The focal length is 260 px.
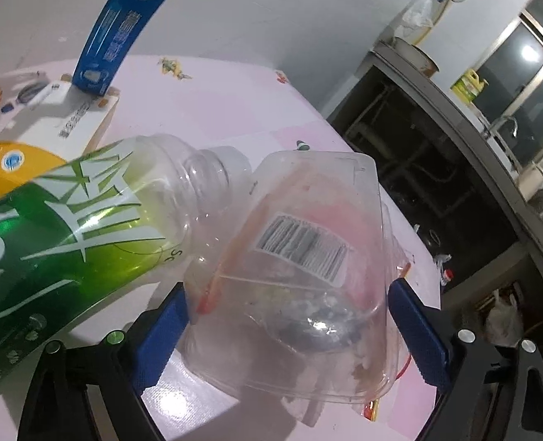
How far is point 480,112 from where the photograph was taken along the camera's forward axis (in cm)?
105.3

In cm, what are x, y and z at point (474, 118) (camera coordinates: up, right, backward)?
(59.9, 118.0, -104.7)

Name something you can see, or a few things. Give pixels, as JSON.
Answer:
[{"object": "green-labelled bottle", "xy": [55, 240]}, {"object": "clear plastic clamshell", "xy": [312, 257]}]

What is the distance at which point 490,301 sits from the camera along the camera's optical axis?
648 mm

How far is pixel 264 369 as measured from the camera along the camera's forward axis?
0.335 ft

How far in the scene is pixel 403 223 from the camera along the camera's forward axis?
0.417m

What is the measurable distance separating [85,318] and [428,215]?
1478mm

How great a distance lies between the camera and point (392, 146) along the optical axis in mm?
1358

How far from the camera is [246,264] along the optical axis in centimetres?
11.6

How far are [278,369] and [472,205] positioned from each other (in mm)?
1414

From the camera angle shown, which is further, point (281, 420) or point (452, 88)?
point (452, 88)

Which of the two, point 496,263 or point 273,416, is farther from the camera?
point 496,263

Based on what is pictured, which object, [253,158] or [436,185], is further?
[436,185]

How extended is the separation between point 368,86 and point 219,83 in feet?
3.365

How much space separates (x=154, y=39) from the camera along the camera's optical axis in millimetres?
303

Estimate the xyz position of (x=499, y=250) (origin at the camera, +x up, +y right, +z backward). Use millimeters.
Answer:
(-177, 1253, -982)

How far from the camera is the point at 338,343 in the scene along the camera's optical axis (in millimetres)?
94

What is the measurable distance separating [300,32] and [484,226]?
1.340 meters
